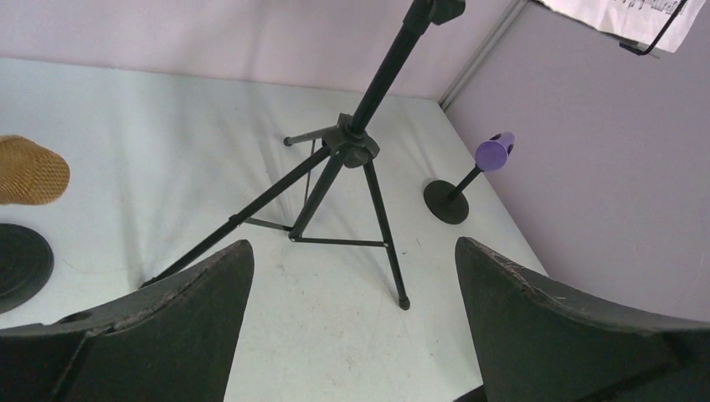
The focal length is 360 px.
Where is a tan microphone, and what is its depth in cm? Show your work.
Pixel: (33, 167)
Opposite edges: (35, 143), (35, 204)
Span in the image = 204 - 143 = 61 px
Physical span ~ 4.3 cm
Depth = focal length * physical span / span in the image = 360 * 4.3 / 61 = 25.4 cm
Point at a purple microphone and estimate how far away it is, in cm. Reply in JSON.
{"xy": [445, 200], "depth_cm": 79.5}
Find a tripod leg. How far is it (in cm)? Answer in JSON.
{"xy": [373, 184], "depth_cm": 45.0}
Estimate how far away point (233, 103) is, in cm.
71.8
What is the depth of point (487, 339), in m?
0.114
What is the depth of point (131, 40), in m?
0.618
